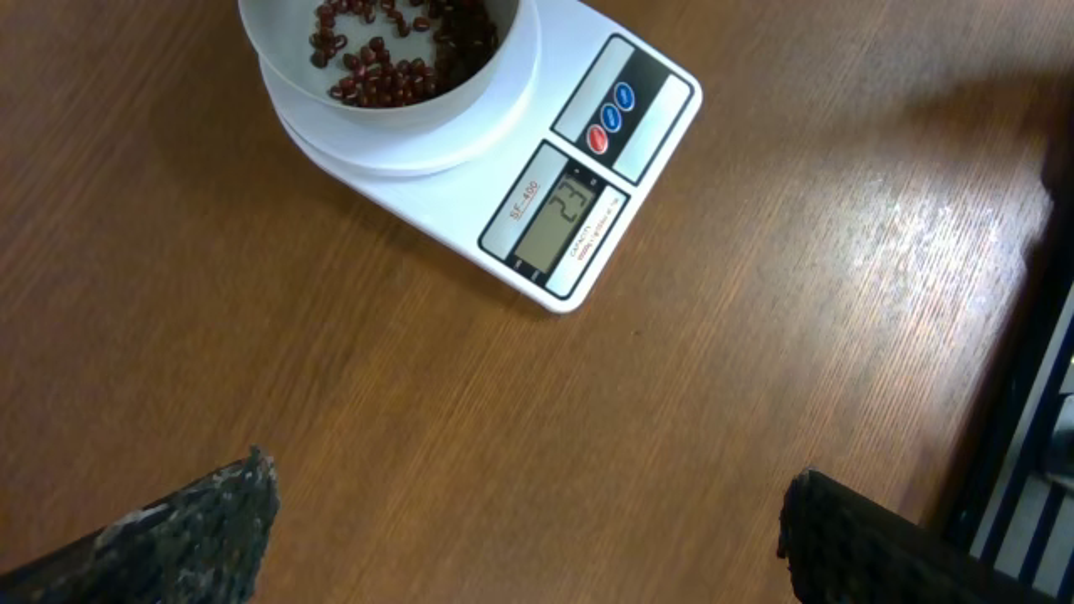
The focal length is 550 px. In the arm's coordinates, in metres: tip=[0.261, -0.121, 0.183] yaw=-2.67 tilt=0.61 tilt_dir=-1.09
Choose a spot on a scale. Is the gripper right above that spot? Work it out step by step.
Scale: pixel (646, 109)
Spot straight below the gripper: (536, 423)
Gap right in the image: about 0.058 m
Gap up in the image: about 0.169 m
Image right, in the arm's axes = (cos(yaw), sin(yaw)) = (cos(-2.67), sin(-2.67)) = (-0.891, -0.454)
Image up, in the arm's axes = (-sin(yaw), cos(yaw)) = (0.454, -0.891)
Move = gap right * image right + gap up * image up = 0.058 * (-0.891, -0.454) + 0.169 * (0.454, -0.891) = (0.025, -0.177) m
New position = tip + move = (0.261, -0.121) + (0.025, -0.177) = (0.286, -0.298) m
Distance to move = sqrt(0.025^2 + (-0.177)^2) = 0.179 m
Lined up (within 0.02 m)? 0.179 >= 0.02, so no
